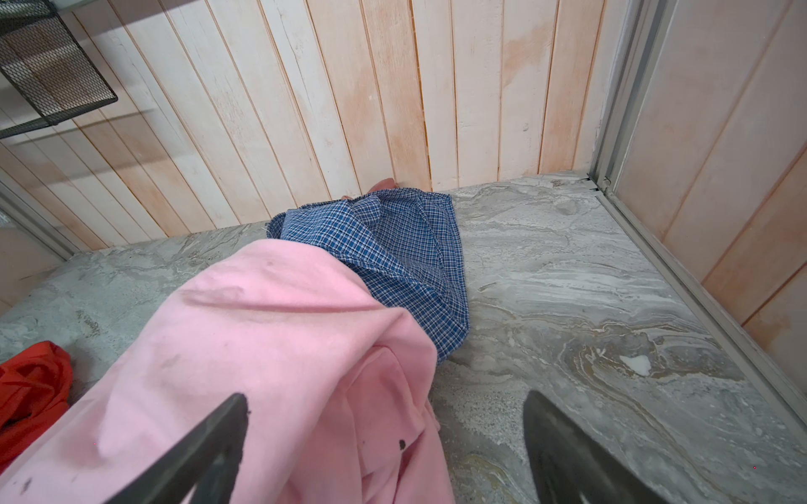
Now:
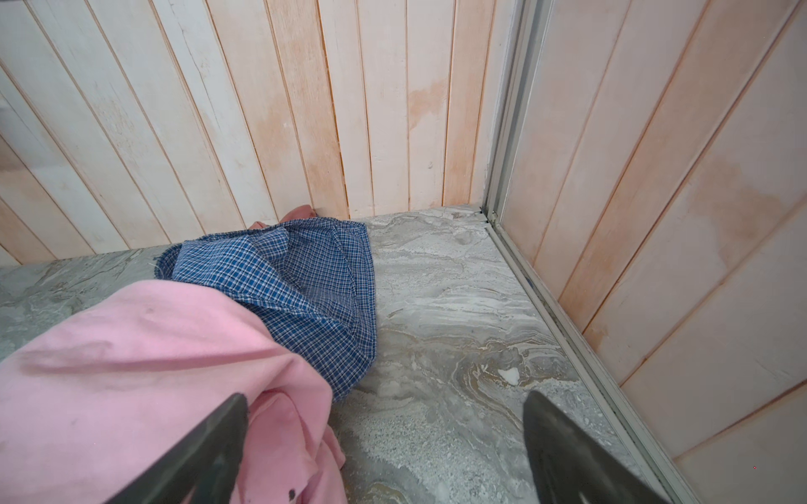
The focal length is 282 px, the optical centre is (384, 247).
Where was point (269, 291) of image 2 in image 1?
[367, 253]
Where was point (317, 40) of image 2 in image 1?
[405, 0]
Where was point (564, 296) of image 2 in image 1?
[713, 277]
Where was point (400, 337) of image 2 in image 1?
[494, 311]
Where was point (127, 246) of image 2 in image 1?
[239, 222]
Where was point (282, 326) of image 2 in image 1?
[380, 288]
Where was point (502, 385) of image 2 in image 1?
[626, 374]
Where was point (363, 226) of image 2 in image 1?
[448, 197]
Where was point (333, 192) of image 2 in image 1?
[416, 164]
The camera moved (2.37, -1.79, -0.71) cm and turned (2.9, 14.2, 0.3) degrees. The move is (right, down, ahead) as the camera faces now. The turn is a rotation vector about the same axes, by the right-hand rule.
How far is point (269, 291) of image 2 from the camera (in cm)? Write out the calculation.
Match in image 1: (367, 253)
Lens distortion: small
Corrected for the turn = (367, 253) rotated by (-2.9, -14.2, -0.3) degrees = (294, 268)
Disparity in x = 294 − 269 = 25 px
Pixels from centre = 294 − 384 = -90 px
Depth = (focal length × move right − pixels from centre × move ahead) / disparity = (282 × 2.37 − (-90) × (-0.71)) / 25 = (668.34 − 63.9) / 25 = 604.44 / 25 = 24.2 cm
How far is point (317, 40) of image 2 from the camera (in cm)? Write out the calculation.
Match in image 1: (405, 0)
Lens distortion: small, but non-square pixels can throw off triangulation
Depth by eye ≈ 38.9 cm
